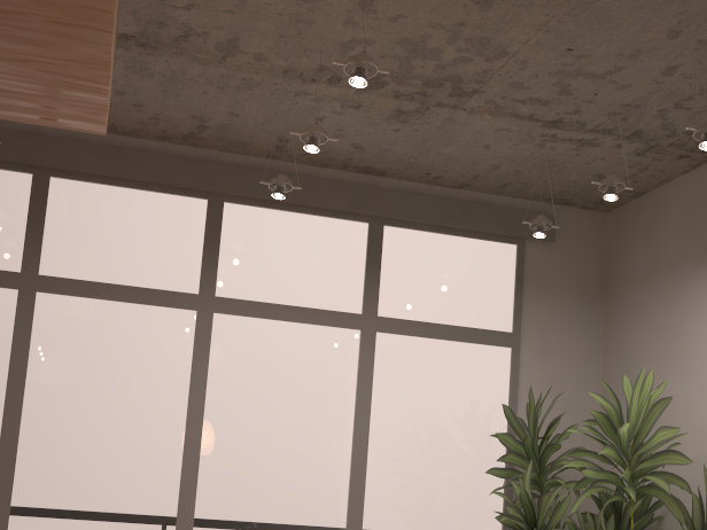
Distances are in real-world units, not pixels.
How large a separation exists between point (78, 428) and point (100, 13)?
11.2 feet

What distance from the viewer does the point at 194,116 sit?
5769 millimetres

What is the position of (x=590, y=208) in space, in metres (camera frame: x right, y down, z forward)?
(1.60, -0.38, 6.86)

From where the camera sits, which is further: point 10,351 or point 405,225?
point 405,225

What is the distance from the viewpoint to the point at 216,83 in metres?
5.29

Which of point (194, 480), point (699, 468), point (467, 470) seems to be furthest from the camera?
point (467, 470)

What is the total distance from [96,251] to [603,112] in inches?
117

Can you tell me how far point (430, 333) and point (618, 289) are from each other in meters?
1.29

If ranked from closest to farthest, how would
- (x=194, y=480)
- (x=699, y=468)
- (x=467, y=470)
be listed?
(x=699, y=468), (x=194, y=480), (x=467, y=470)

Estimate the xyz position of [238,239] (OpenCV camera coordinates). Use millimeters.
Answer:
(-703, -154, 6221)

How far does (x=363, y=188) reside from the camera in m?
6.46

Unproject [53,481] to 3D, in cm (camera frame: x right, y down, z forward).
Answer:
(-170, 122, 566)

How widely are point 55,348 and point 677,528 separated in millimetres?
3677

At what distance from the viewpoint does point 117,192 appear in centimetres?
609

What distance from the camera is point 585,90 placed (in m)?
5.02

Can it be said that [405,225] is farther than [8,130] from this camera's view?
Yes

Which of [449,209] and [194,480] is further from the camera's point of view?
[449,209]

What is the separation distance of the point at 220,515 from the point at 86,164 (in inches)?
86.9

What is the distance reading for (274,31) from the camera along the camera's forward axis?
15.3 ft

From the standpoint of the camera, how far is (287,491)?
5.98 meters

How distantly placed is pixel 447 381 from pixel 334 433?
0.81m

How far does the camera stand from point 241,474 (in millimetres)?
5933

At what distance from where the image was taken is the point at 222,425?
19.6 ft
